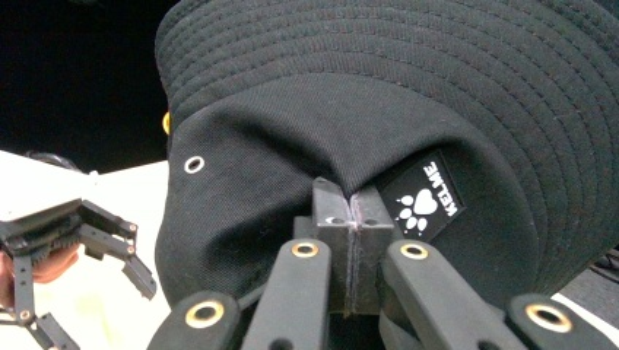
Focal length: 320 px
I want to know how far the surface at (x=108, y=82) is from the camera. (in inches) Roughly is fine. The depth is 41 in.
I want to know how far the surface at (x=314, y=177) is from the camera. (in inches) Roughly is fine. The depth is 4 in.
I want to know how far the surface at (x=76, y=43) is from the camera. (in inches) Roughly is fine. The depth is 37 in.
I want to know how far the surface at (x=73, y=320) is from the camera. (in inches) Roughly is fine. The depth is 13 in.
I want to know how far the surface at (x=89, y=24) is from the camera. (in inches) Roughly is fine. The depth is 37 in.
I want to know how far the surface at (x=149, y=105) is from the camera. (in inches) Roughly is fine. The depth is 46 in.
